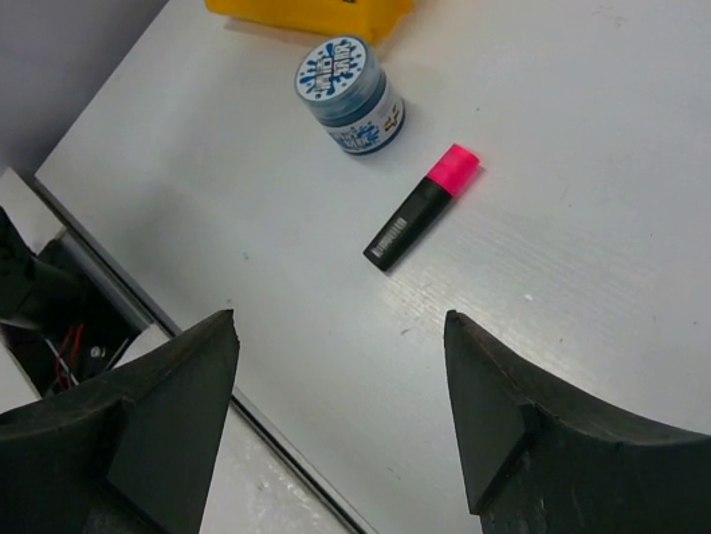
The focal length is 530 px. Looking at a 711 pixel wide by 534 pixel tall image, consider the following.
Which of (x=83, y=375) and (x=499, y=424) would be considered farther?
(x=83, y=375)

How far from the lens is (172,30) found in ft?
2.134

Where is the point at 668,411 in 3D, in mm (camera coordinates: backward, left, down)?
(-273, -164, 76)

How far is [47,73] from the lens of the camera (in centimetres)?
66.2

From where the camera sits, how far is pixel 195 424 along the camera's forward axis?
113 millimetres

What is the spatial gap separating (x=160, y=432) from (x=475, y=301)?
0.273 meters

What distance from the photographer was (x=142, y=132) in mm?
592

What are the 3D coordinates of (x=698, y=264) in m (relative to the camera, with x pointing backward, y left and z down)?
(-0.292, -0.193, -0.001)

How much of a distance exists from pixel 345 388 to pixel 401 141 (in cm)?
19.7

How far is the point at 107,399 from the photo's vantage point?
8.4 centimetres

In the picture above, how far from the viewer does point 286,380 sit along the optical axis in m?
0.386

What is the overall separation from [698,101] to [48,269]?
0.522 meters

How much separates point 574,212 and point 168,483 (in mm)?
304

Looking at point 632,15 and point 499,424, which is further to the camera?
point 632,15

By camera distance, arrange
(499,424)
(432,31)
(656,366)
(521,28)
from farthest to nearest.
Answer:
(432,31) > (521,28) > (656,366) > (499,424)

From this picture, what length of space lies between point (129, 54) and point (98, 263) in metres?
0.312

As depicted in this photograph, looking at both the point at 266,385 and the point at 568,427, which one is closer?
the point at 568,427

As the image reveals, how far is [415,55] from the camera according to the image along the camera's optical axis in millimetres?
448

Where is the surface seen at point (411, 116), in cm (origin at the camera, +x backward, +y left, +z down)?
(-42.5, -4.5, -12.3)

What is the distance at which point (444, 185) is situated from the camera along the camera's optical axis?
36.9cm

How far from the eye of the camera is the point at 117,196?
56.7cm

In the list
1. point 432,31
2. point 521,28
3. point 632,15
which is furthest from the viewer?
point 432,31

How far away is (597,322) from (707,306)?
0.056 metres
